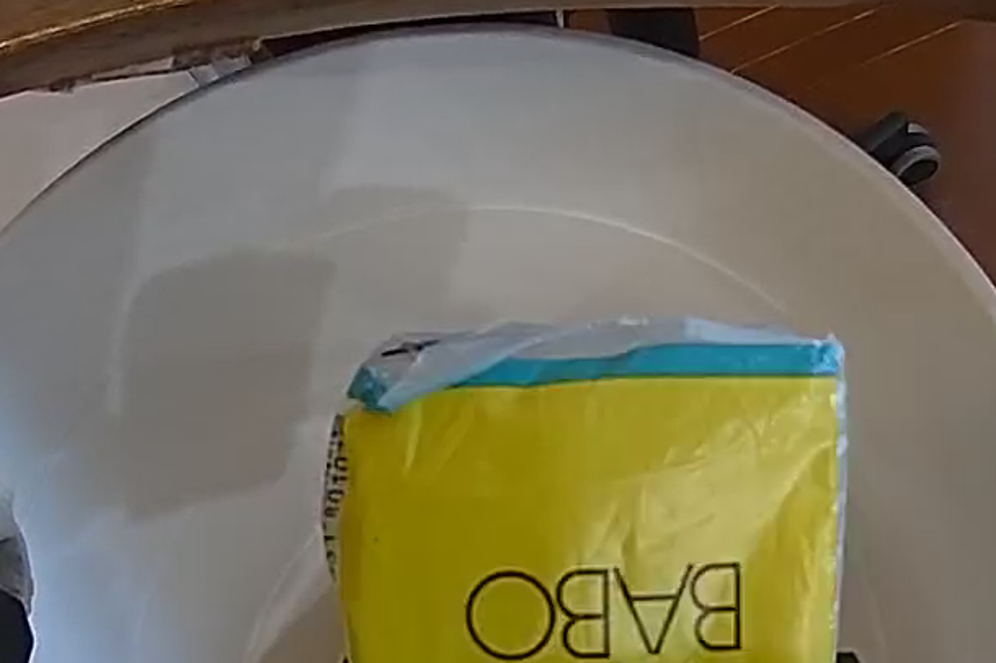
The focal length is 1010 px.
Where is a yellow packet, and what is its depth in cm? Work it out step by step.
Location: (585, 536)
Opposite edges: (348, 640), (833, 640)
Size in pixels = 833 - 348 = 485 px
Real size ≈ 5.1 cm
Distance = focal length · real size / size in pixels = 1010 · 5.1 / 485 = 10.6 cm
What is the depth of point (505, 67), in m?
0.200
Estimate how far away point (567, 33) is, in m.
0.185
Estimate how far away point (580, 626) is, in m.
0.102
